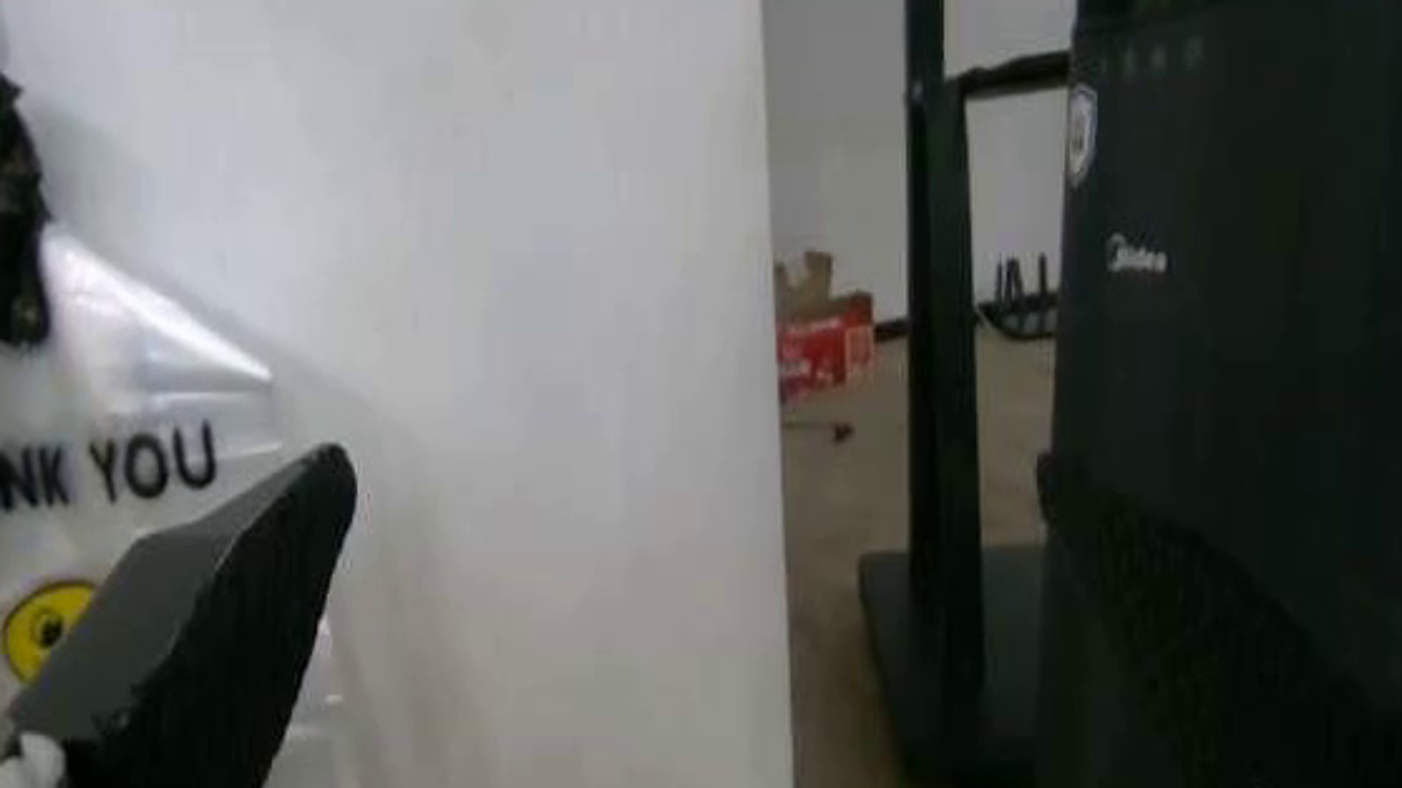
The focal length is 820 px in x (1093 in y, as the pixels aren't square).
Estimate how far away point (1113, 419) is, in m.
0.48
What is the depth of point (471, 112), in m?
0.55
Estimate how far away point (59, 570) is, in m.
0.53
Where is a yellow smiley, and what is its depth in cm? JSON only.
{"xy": [28, 623], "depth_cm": 53.2}
